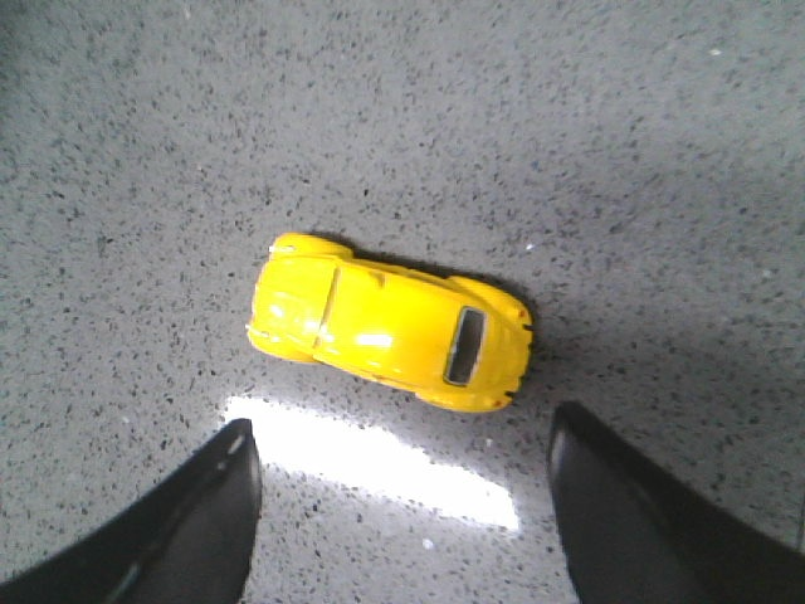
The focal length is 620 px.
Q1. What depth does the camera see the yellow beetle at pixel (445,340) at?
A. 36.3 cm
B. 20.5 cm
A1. B. 20.5 cm

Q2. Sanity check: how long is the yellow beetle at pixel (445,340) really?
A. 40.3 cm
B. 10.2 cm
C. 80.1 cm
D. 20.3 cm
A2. B. 10.2 cm

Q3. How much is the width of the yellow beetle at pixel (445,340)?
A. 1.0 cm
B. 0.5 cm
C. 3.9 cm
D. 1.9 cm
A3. C. 3.9 cm

